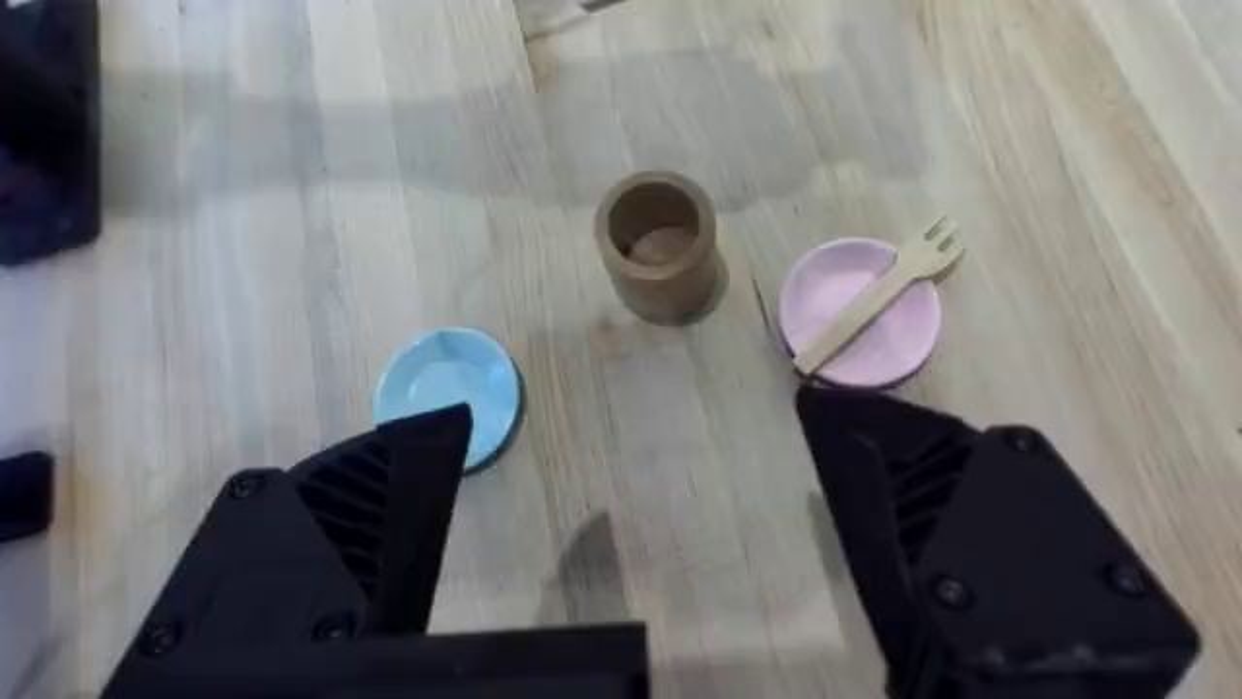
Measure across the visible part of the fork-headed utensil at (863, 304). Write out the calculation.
True size ≈ 10.4 cm
Endpoints: (795, 356), (957, 235)
Apparent size = √((957 - 795)² + (356 - 235)²) = 202 px
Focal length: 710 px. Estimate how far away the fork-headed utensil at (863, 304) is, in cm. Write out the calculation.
Depth = focal length · true size / apparent size = 710 · 10.4 / 202 = 36.6 cm
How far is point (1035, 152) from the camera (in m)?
0.385
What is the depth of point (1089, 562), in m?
0.108
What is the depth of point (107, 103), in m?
0.477
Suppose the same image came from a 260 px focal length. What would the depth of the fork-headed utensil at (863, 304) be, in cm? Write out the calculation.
Depth = focal length · true size / apparent size = 260 · 10.4 / 202 = 13.4 cm
